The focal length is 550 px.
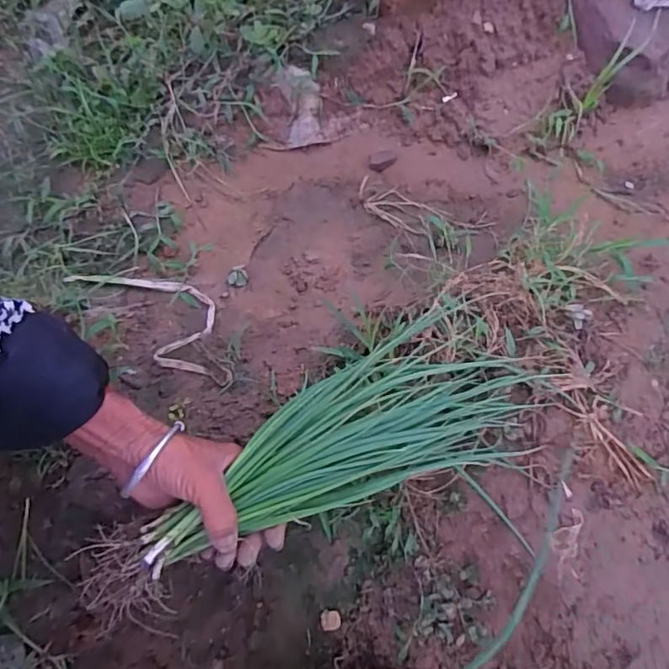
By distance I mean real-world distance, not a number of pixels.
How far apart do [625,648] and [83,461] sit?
19.02 inches

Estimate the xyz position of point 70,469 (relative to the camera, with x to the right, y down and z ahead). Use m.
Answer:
(-0.234, 0.120, 0.482)

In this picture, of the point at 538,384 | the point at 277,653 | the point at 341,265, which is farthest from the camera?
the point at 341,265

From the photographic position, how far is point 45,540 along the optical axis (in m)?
0.46

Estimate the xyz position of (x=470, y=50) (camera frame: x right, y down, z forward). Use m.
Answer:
(0.171, -0.356, 0.683)

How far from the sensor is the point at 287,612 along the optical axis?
0.47m

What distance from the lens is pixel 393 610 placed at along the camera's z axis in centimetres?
46.9

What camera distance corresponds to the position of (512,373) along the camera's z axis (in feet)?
1.65

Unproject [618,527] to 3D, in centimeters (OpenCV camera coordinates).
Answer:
(24.3, 16.6, 46.7)

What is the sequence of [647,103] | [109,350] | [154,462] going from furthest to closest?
1. [647,103]
2. [109,350]
3. [154,462]

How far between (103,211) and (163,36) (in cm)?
25.1

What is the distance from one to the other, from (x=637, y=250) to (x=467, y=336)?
30.4 cm

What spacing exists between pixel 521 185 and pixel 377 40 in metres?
0.26

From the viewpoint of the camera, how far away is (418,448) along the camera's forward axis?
46.0cm

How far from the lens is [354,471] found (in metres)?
0.43

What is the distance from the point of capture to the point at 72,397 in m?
0.37

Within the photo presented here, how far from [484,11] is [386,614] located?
2.254ft

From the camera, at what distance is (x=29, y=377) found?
0.36 meters

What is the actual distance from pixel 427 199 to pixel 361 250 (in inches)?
4.74

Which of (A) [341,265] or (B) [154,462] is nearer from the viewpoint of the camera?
(B) [154,462]

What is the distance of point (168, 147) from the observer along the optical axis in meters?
0.69

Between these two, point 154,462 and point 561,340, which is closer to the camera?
point 154,462

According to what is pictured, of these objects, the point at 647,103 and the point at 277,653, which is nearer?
the point at 277,653
